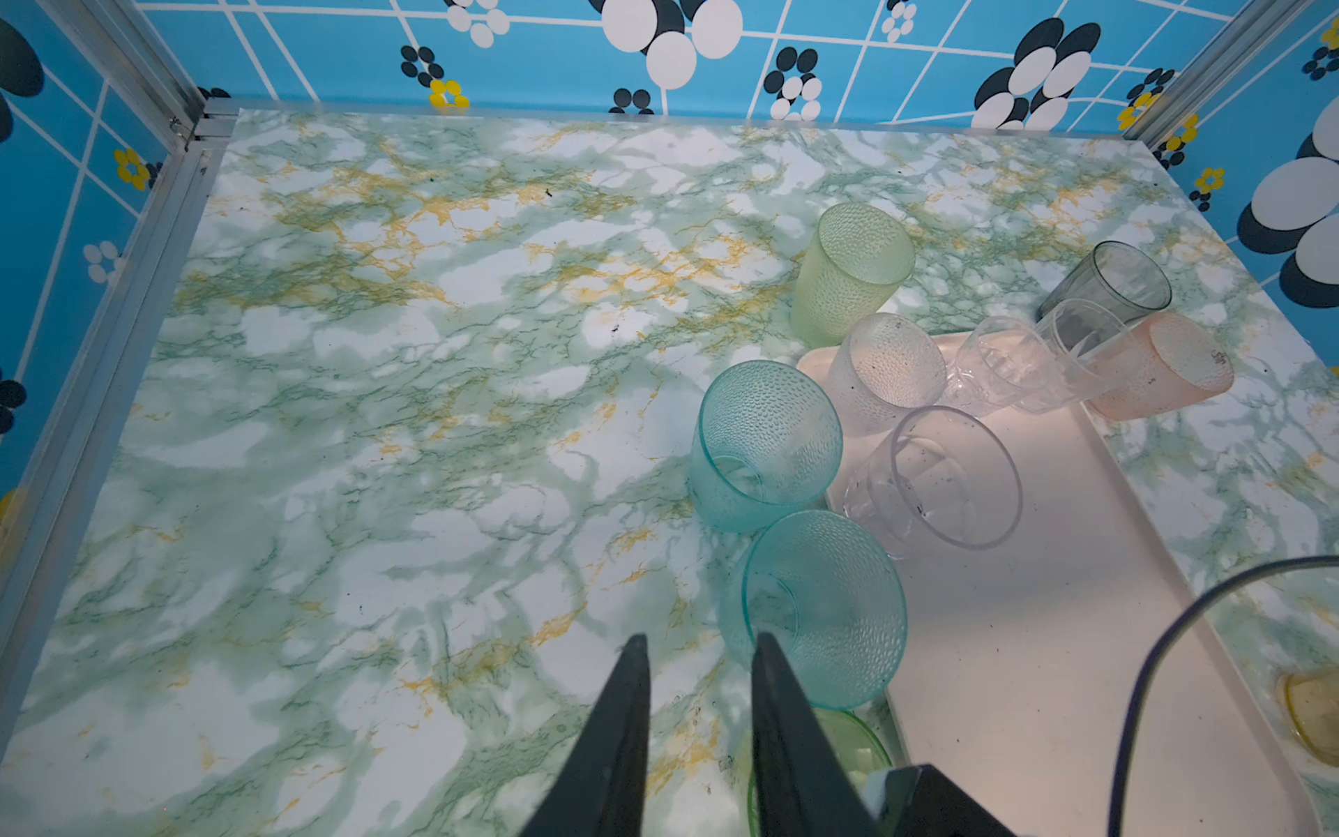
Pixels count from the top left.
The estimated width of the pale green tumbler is 3 inches.
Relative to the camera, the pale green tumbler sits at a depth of 14 inches.
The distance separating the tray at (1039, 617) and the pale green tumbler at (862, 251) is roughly 11 inches.
